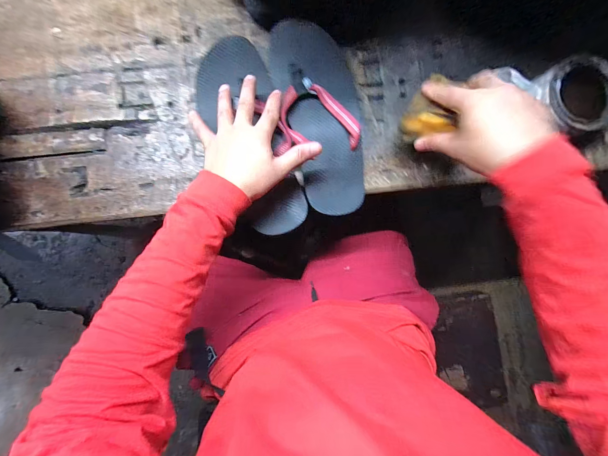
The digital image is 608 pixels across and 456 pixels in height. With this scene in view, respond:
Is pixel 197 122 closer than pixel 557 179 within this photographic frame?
No

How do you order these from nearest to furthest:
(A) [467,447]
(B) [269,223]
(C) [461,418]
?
(A) [467,447] → (C) [461,418] → (B) [269,223]

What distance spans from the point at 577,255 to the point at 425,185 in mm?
207

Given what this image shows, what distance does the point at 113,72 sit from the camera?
0.373m

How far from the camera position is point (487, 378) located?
0.555m

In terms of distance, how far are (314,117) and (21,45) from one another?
1.375 ft

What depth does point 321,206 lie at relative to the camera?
1.208 feet

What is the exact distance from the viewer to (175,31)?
377mm

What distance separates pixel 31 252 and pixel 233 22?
1.147 m

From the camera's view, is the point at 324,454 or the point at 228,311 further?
the point at 228,311

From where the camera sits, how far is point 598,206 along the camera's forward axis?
21.3 centimetres

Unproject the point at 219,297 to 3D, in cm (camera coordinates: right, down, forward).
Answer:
(-14.7, 12.1, 45.4)

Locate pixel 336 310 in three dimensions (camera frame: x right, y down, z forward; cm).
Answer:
(4.7, 12.0, 37.9)

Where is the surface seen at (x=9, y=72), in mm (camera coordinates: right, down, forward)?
(-410, -217, 364)

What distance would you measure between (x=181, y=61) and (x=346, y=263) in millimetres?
410

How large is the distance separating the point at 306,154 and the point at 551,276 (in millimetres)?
270

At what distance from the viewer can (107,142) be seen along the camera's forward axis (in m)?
0.374

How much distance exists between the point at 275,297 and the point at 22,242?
1.095 metres

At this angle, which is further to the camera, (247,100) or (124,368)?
(247,100)

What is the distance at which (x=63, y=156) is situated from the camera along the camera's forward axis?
0.370 metres

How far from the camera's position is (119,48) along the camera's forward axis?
0.371 metres

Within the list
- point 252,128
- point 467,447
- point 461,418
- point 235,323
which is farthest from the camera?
point 235,323

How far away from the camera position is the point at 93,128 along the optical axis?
1.227 feet
